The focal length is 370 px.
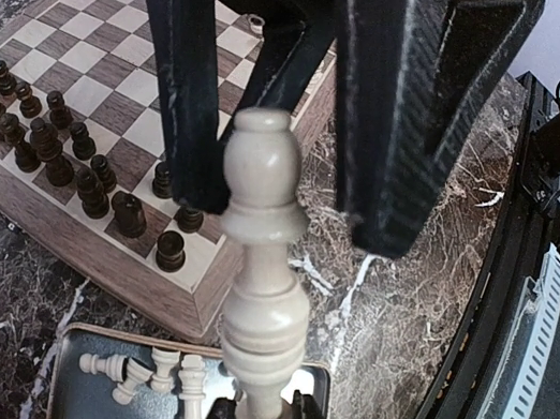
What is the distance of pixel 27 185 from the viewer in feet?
0.632

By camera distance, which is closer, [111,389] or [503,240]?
[111,389]

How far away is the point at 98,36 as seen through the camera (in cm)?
25.3

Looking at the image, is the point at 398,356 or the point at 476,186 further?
the point at 476,186

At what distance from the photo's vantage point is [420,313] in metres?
0.264

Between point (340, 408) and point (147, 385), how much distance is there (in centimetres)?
12.5

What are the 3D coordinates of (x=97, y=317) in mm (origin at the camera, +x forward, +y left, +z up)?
(199, 111, -66)

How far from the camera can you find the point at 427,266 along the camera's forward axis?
0.283m

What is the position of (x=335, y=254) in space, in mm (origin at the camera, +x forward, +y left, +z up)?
(263, -40, -32)

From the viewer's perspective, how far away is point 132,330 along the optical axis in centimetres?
20.3

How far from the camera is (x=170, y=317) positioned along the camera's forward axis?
0.623 feet

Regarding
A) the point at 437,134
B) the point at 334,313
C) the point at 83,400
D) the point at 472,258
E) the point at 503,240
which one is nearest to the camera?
the point at 437,134

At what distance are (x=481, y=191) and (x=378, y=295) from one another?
0.580 ft

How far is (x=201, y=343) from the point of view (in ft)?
0.670

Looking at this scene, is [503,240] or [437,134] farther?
[503,240]

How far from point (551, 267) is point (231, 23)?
41.3cm

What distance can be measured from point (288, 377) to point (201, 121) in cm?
5.6

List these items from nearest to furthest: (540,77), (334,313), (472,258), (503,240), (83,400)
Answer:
(83,400) < (334,313) < (472,258) < (503,240) < (540,77)

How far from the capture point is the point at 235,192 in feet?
0.187

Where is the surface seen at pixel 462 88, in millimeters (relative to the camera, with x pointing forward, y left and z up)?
(55, -31, 21)

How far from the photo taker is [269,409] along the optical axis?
71 mm

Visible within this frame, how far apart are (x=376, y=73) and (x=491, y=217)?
1.164ft

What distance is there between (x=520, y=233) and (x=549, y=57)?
38.0 centimetres
